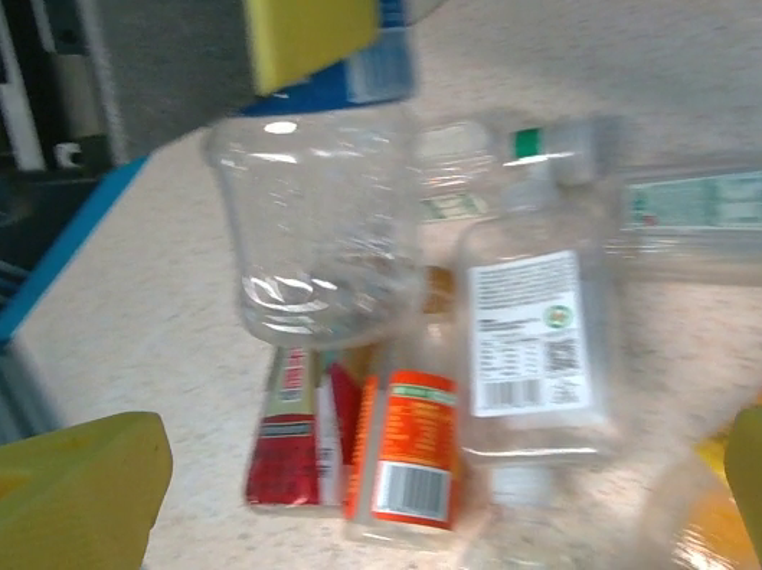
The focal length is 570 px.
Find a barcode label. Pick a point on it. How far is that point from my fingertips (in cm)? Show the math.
Where the fingertips would meet: pixel (445, 439), depth ≈ 9.3 cm
Barcode label: pixel (411, 490), depth ≈ 27.8 cm
Ahead = object depth − fingertip depth = 27.8 − 9.3 = 18.5 cm
Right of the fingertips ≈ -1.4 cm
Down from the fingertips ≈ 9.4 cm
Total distance = √(ahead² + right² + down²) = √(18.5² + (-1.4)² + 9.4²) = 20.8 cm
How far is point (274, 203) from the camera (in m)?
0.157
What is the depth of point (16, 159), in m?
0.120
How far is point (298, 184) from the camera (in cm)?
15.5
